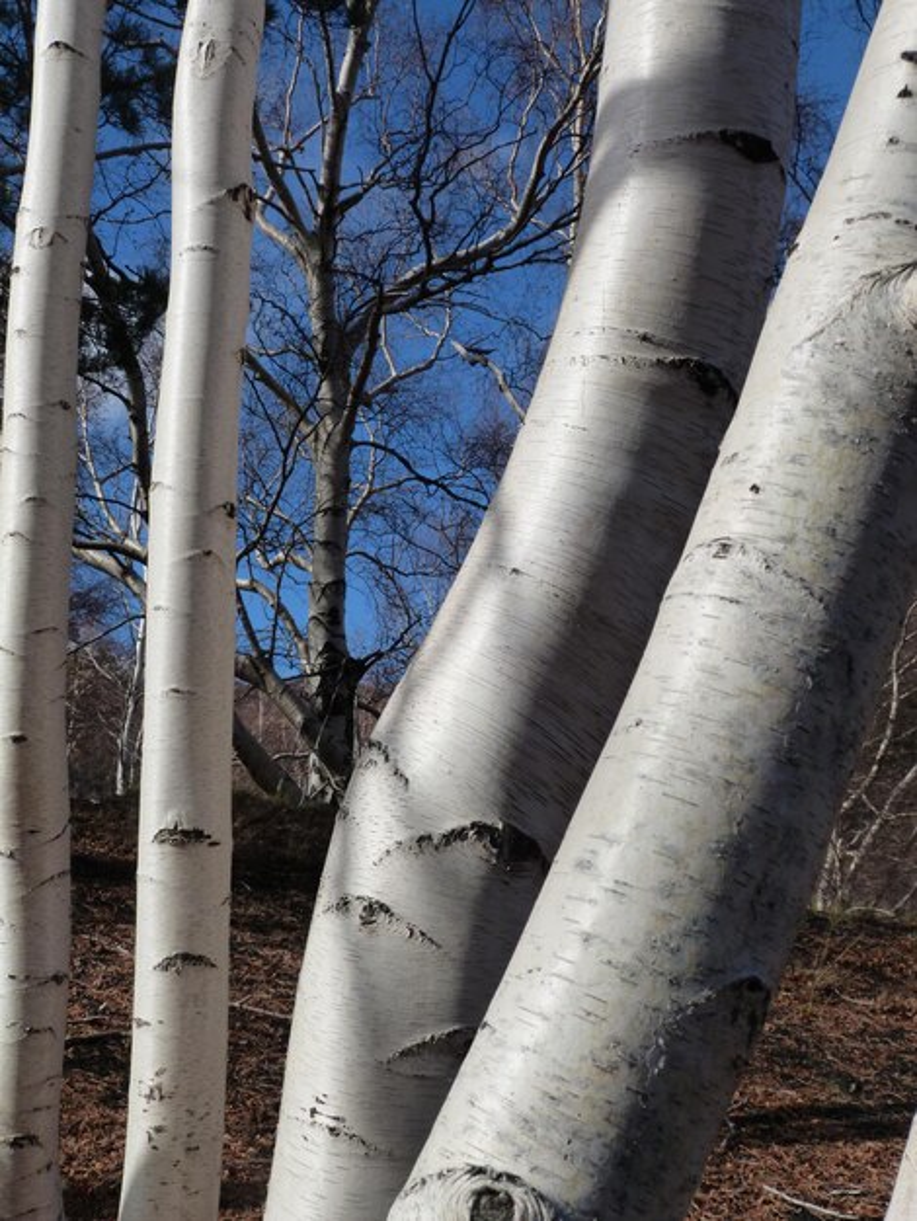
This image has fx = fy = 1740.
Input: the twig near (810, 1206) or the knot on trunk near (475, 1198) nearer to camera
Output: knot on trunk
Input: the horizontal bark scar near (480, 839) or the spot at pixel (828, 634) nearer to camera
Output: spot at pixel (828, 634)
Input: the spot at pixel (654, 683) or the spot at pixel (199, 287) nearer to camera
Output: spot at pixel (654, 683)
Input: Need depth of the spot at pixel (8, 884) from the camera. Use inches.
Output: 68.7
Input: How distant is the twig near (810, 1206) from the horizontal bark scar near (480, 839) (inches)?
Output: 51.5
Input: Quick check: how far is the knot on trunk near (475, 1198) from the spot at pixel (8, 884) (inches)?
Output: 35.3
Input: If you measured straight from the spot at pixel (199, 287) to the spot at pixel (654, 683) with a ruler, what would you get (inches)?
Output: 29.2
